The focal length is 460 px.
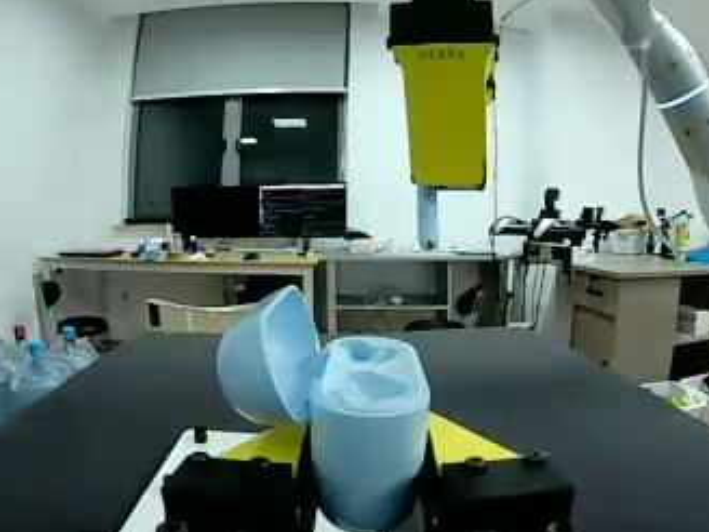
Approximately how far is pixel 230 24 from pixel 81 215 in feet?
5.43

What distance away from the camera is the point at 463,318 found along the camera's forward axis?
2309mm

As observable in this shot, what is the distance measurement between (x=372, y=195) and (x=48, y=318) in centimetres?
211.0

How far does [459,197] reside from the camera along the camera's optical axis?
2.84 meters

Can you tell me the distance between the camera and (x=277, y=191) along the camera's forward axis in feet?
8.80

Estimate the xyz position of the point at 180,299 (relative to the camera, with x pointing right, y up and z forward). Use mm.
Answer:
(-1057, -210, 2626)

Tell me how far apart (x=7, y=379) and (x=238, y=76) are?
2.35 metres

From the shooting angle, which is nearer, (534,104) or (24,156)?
(24,156)

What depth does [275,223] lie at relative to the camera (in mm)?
2678

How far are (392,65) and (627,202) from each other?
1.88m

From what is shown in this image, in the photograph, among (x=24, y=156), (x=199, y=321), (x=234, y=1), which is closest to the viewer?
(x=199, y=321)

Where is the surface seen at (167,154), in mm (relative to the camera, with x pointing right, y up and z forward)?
(-1309, 764, 2925)

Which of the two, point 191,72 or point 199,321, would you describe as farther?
point 191,72

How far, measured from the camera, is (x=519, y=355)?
0.61 m

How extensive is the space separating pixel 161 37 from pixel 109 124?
72.6 cm

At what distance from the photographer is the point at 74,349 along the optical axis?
1565 millimetres

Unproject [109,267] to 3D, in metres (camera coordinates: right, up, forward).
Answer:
(-1.262, -0.017, 2.104)

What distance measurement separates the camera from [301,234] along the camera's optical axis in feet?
8.82

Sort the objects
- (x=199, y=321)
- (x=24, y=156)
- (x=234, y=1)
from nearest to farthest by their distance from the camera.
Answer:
(x=199, y=321)
(x=24, y=156)
(x=234, y=1)

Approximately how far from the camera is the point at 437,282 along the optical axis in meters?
2.70

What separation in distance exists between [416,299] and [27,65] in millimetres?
2667

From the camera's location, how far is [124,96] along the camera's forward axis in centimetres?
276.8
